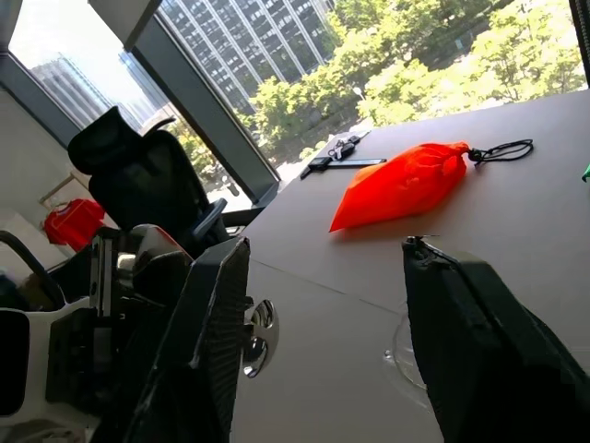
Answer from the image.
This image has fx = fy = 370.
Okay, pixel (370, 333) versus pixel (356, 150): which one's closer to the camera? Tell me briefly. Pixel (370, 333) sits closer.
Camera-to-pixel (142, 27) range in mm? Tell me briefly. Somewhere near 1020 mm.
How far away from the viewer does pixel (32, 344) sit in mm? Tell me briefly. Estimated at 163 mm.
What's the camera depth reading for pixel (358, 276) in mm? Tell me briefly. It's roughly 467 mm from the lens.
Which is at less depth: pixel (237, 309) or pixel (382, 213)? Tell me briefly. pixel (237, 309)
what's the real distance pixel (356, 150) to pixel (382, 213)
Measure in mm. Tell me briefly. Estimated: 320 mm.
